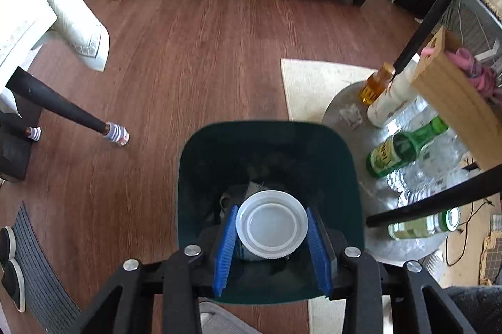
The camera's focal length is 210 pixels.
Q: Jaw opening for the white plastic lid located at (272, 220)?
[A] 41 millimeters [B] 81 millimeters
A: A
